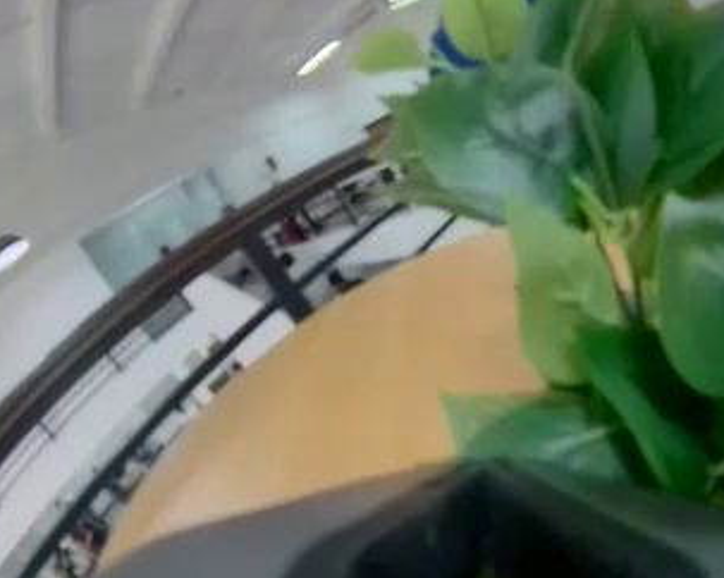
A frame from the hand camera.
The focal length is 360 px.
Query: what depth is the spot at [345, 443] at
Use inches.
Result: about 14.2 inches
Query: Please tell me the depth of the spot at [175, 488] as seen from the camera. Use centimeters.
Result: about 46.6 centimeters
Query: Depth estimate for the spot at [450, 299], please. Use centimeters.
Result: about 49.1 centimeters
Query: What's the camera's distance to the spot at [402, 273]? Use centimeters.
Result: about 66.5 centimeters
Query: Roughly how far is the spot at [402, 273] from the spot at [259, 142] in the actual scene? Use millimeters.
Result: about 5148 millimeters
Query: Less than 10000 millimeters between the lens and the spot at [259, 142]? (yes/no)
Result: yes
